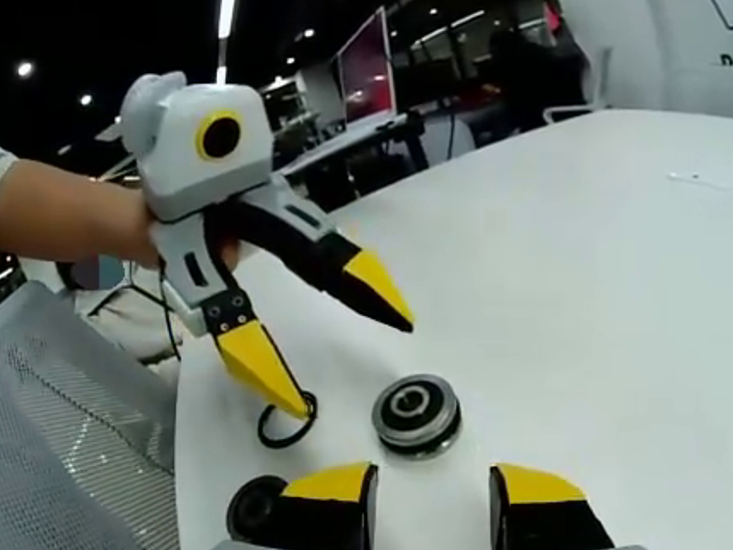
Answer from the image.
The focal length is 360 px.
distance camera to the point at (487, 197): 0.437 m
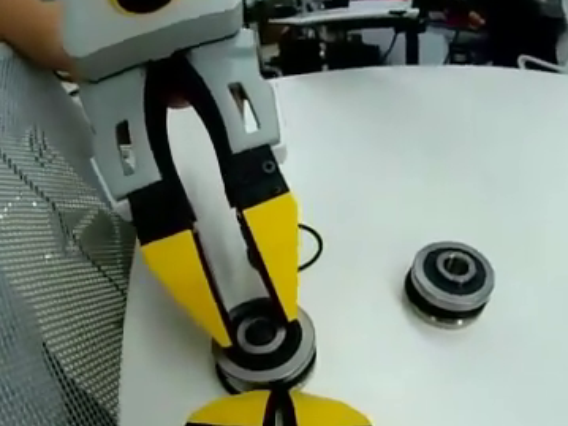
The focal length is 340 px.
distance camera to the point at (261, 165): 0.129 m
